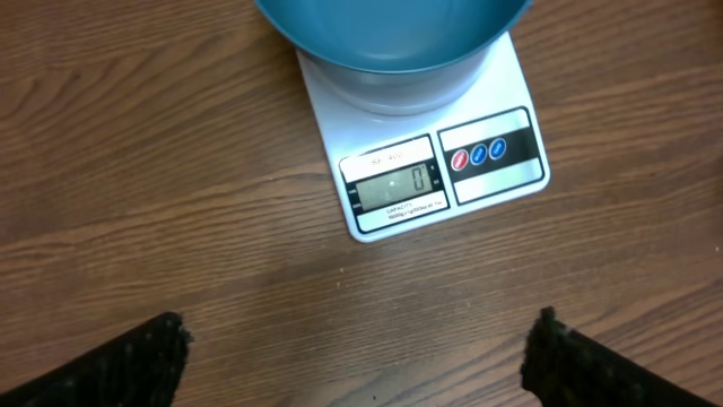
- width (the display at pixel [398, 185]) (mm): 20
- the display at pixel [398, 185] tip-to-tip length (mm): 51
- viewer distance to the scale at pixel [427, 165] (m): 0.261
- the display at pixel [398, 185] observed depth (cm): 26.1
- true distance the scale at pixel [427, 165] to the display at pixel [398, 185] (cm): 2.5
